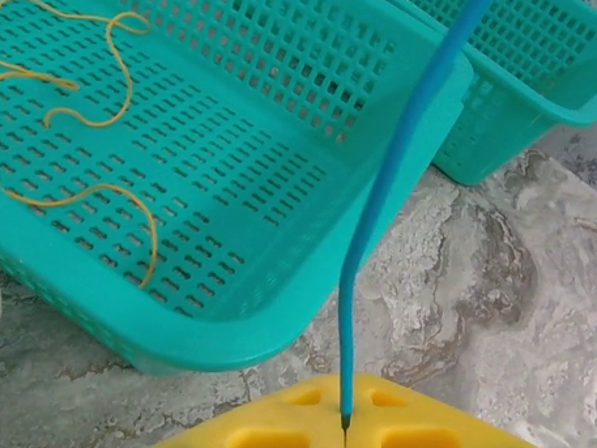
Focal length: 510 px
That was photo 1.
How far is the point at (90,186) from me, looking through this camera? 28.2 centimeters
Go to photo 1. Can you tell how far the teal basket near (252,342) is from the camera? 13.8 centimeters
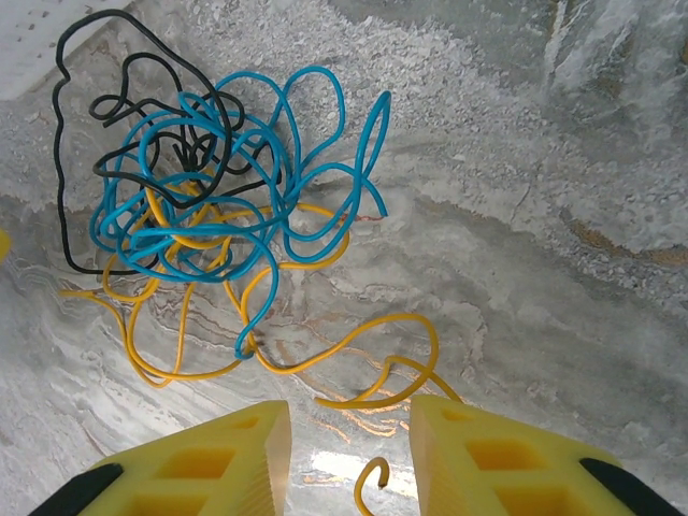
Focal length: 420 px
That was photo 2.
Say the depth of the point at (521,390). 11.7 centimeters
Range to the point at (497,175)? 12.1 centimeters
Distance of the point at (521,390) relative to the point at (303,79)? 12.6 centimeters
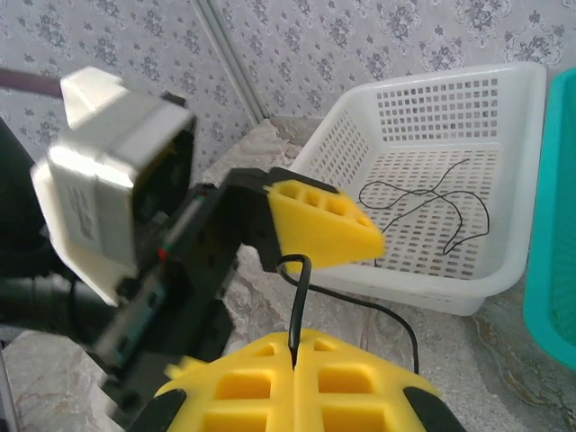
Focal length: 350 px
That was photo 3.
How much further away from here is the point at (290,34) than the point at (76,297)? 52.0 centimeters
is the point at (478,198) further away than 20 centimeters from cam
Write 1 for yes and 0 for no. 1
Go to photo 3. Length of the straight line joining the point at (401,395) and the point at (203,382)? 3.6 centimeters
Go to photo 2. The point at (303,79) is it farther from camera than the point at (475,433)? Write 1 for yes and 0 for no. 1
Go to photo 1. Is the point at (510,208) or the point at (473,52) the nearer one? the point at (473,52)
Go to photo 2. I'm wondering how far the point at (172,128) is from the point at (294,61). 6.2 centimeters
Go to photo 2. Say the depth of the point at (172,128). 17.8 centimeters
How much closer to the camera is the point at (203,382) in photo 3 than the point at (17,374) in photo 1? 15.0 centimeters
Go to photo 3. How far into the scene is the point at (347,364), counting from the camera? 7.2 centimeters
